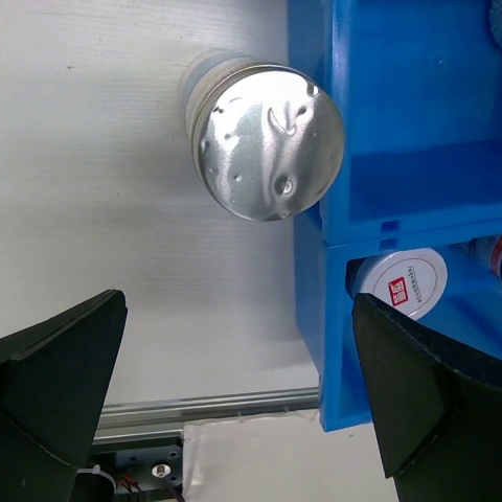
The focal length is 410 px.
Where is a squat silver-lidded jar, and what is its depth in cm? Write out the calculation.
Pixel: (265, 130)
Edge pixels: (192, 144), (341, 123)
Size in the image = sqrt((341 - 192)**2 + (144 - 123)**2) = 150 px
Real size ~ 5.9 cm
Depth = focal length * real size / size in the image = 410 * 5.9 / 150 = 16.1 cm
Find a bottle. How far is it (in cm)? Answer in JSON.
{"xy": [409, 279], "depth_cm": 25.9}
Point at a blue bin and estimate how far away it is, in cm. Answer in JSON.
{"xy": [472, 133], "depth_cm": 32.6}
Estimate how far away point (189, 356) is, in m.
0.38
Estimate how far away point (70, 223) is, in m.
0.30
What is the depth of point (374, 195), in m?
0.25
